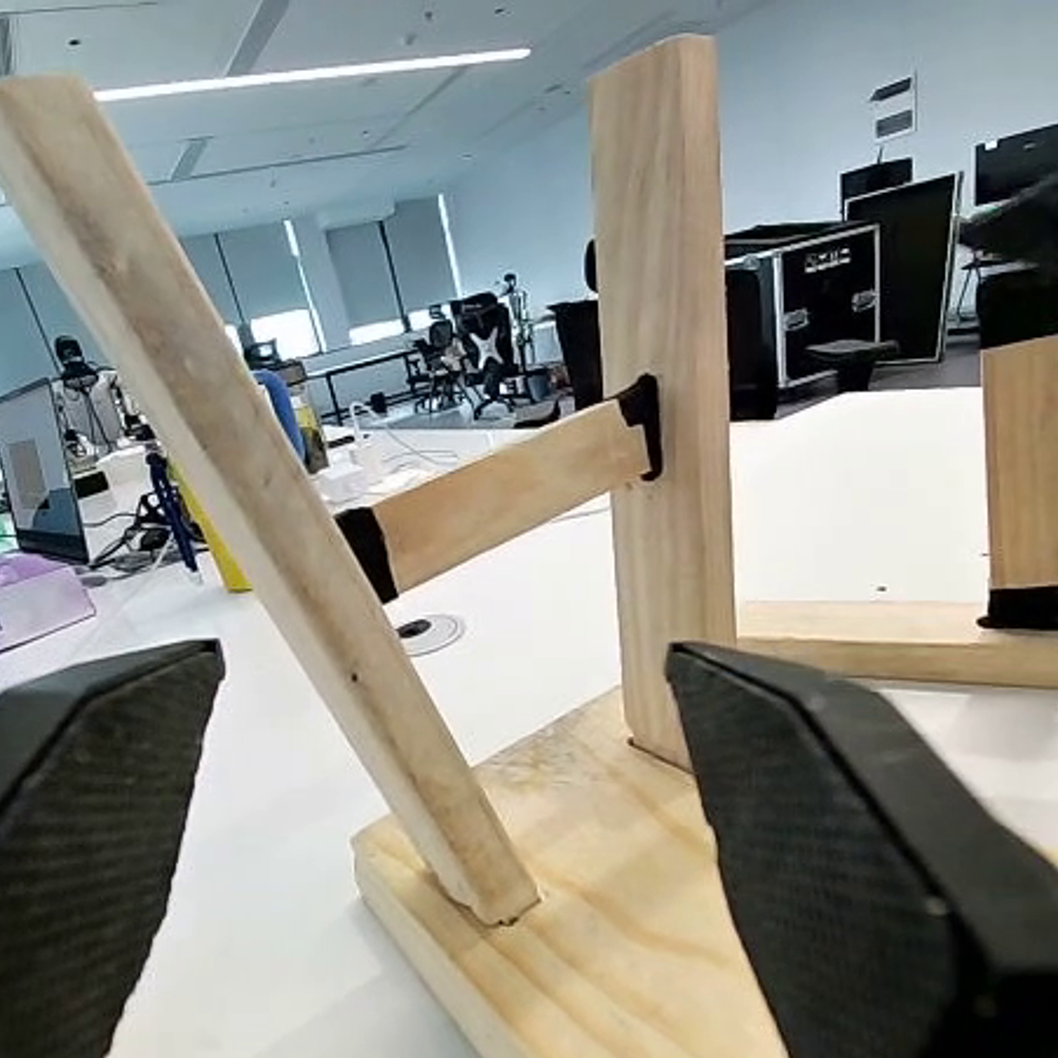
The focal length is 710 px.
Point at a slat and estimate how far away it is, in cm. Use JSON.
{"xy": [48, 141], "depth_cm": 12.2}
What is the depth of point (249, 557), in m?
0.161
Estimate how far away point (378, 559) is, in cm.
17.7
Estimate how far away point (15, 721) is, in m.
0.065
